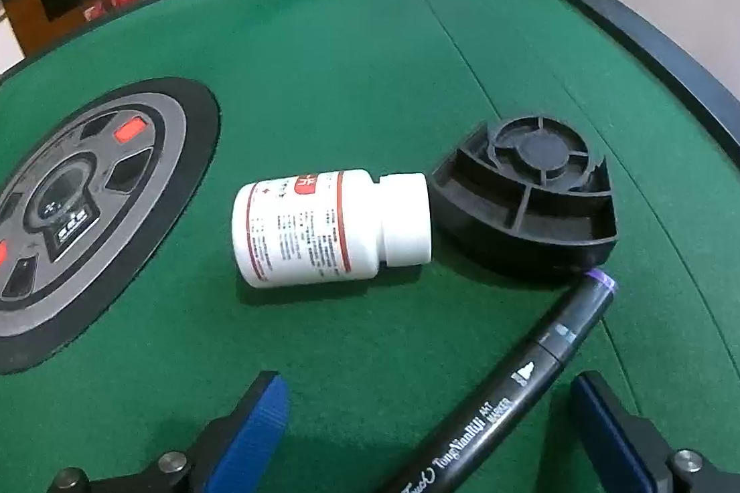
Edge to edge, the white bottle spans 33 millimetres.
